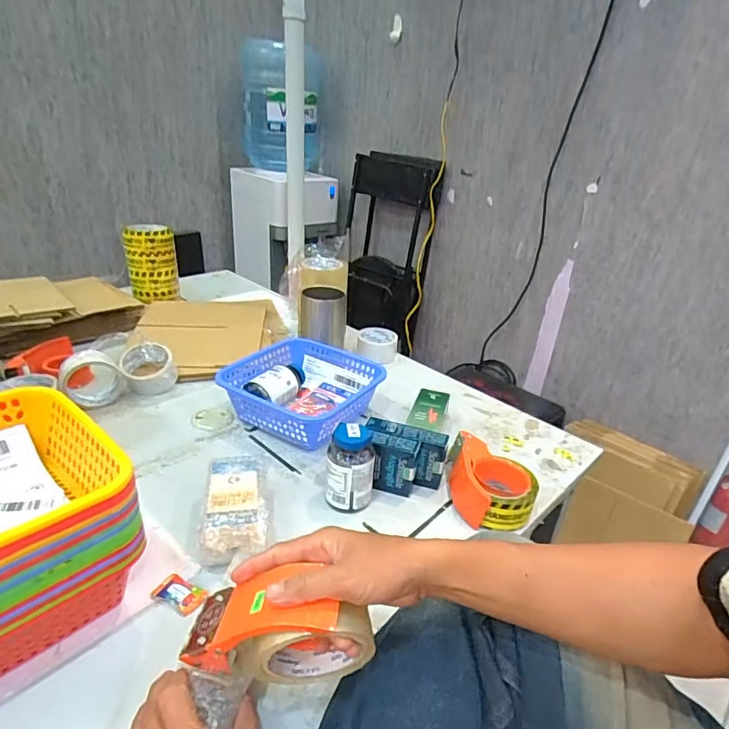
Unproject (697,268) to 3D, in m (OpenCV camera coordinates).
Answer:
(0.849, -0.242, 1.246)

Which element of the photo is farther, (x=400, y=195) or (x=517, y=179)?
(x=400, y=195)

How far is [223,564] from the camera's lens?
0.576m

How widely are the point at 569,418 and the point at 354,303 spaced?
0.836m

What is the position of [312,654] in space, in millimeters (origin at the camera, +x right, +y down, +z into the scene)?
(-46, 257, 430)

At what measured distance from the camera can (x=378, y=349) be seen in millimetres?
1078

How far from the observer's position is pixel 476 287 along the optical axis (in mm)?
1750

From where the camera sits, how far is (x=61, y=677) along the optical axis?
1.510ft

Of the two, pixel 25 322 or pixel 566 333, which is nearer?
pixel 25 322

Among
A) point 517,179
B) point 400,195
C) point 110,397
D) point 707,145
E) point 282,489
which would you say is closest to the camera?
point 282,489

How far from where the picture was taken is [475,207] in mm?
1615

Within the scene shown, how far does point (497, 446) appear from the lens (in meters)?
0.835

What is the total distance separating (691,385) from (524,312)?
0.528 m

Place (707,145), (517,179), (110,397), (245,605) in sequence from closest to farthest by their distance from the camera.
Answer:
(245,605) < (110,397) < (707,145) < (517,179)

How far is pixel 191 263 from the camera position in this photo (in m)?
1.872

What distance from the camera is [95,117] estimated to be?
65.53 inches

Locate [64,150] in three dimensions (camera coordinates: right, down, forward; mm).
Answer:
(-917, -651, 1620)

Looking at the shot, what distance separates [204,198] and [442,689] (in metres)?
1.959

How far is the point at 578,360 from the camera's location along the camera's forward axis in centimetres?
153.5

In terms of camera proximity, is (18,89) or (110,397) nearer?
(110,397)

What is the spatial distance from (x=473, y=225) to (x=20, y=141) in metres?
1.364

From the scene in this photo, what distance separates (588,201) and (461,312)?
56.3 centimetres

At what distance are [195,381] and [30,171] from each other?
111.2cm
